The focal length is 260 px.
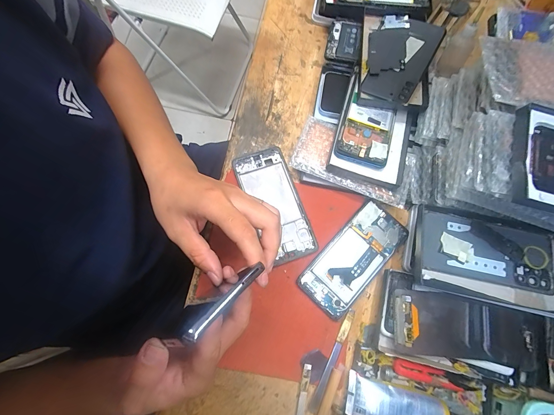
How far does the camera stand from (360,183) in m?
0.36

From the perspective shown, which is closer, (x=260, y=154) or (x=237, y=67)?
(x=260, y=154)

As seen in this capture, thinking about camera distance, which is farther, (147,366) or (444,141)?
(444,141)

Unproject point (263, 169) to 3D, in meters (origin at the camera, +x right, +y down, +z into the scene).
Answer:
(-0.020, -0.056, 0.381)

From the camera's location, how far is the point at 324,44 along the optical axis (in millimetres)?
443

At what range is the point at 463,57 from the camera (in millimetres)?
404

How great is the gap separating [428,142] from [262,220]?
0.916 ft

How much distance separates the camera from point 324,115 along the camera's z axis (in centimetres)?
41.3

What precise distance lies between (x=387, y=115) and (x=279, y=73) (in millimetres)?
186

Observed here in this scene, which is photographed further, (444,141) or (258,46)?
(258,46)

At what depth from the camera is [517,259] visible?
0.31 metres

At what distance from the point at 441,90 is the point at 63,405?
576mm

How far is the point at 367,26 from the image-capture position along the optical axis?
419 mm

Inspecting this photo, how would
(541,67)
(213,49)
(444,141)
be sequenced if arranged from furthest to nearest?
(213,49)
(444,141)
(541,67)

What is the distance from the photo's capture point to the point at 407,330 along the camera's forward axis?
313 mm

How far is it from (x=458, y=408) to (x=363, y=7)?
580 millimetres

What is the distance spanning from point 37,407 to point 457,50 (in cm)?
67.9

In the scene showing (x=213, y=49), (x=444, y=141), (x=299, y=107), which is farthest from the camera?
(x=213, y=49)

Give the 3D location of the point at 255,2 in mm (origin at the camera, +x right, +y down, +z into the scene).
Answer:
(-103, -1001, 1269)

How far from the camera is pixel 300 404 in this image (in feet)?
1.05

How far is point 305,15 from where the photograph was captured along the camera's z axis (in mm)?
458

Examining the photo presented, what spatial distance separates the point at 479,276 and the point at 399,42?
350mm

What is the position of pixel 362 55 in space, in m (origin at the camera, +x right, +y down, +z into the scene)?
(0.127, -0.225, 0.386)
